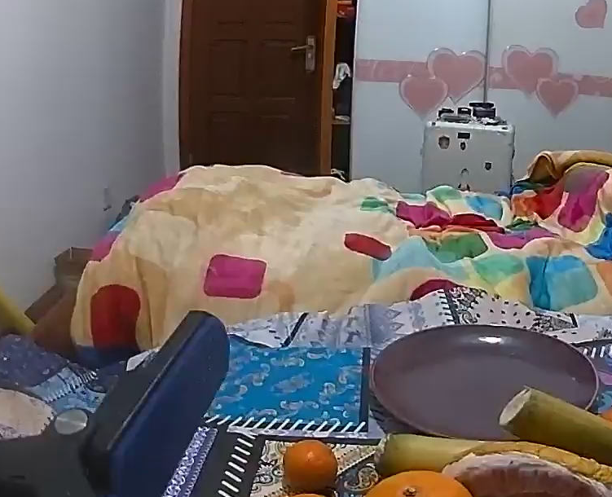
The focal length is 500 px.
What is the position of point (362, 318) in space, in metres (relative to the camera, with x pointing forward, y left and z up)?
(0.640, -0.070, -0.091)

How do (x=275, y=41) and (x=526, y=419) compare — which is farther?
(x=275, y=41)

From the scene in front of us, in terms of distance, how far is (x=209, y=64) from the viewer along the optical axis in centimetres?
277.4

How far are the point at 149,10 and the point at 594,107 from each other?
7.826 ft

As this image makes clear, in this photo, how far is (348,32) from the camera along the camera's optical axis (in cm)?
213.9

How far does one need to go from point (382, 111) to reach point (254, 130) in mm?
940

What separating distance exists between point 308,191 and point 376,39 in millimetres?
1293

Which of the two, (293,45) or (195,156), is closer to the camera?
(293,45)

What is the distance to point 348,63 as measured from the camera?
86.70 inches

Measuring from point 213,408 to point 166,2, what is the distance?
9.289ft

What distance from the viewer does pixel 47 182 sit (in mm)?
1678

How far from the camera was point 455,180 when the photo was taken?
6.177ft

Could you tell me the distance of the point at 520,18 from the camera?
77.32 inches

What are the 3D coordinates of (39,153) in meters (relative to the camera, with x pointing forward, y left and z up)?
(1.605, 0.982, 0.288)

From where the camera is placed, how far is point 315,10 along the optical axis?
8.537 ft

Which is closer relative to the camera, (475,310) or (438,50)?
(475,310)

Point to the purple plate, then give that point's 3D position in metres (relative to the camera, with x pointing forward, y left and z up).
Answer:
(435, 367), at (0.448, -0.116, -0.113)

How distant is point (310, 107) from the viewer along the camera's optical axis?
2.774 m
